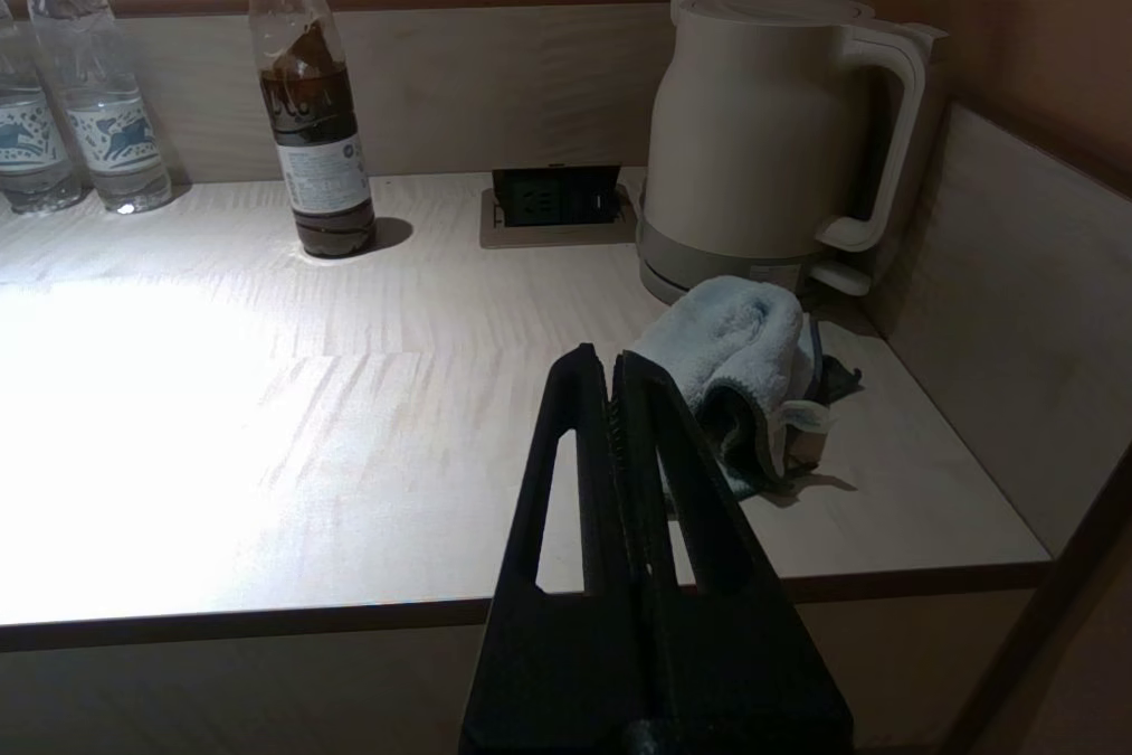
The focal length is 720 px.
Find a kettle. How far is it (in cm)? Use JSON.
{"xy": [764, 93], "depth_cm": 41.2}
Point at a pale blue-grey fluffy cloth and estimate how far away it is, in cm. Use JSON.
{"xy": [730, 339], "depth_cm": 37.6}
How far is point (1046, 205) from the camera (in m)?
0.324
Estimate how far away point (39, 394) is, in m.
0.442
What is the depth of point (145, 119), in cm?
64.3
